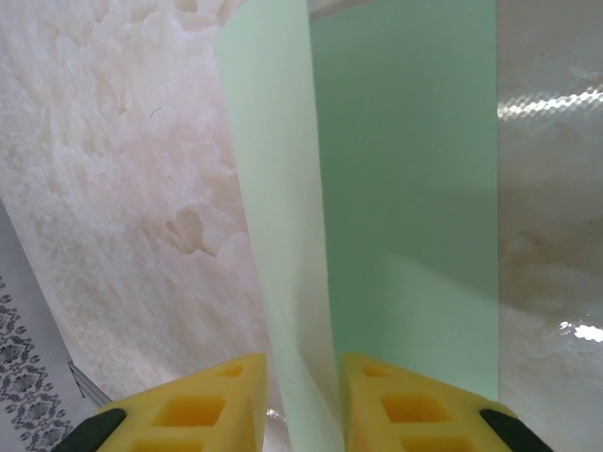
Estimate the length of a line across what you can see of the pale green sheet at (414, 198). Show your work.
Actual size ≈ 4.8 cm
Edge pixels: (324, 200), (496, 198)
Size in the image = √((496 − 324)² + (200 − 198)²) = 172 px
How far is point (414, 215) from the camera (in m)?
0.102
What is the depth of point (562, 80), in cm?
7.8
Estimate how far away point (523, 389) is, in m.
0.107
